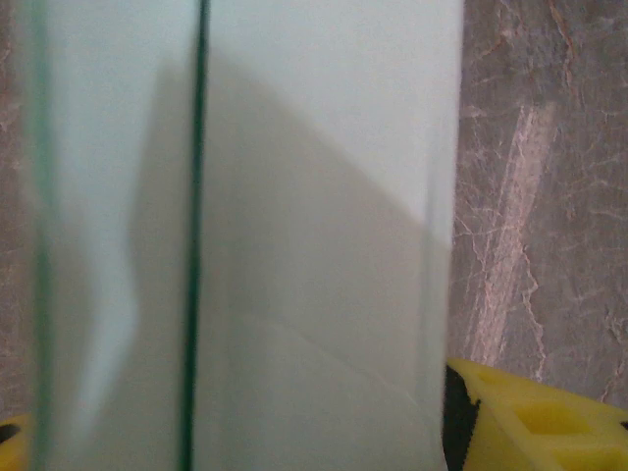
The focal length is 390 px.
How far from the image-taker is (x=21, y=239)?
0.540 feet

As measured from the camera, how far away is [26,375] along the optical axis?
165mm

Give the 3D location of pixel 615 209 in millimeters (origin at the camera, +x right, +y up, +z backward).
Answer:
(127, 11, -159)

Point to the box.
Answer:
(314,196)

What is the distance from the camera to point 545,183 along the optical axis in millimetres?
159

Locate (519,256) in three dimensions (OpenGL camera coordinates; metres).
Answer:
(0.088, -0.008, -0.160)

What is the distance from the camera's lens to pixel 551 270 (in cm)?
15.9

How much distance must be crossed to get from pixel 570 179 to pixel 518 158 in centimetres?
2.3

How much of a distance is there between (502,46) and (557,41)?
0.023m

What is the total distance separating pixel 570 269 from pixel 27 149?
0.235 m

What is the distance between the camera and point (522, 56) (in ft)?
0.521

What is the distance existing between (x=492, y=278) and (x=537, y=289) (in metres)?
0.020

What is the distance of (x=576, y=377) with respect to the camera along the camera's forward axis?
0.160m

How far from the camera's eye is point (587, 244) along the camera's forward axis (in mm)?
159

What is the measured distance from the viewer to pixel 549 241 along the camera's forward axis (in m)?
0.159
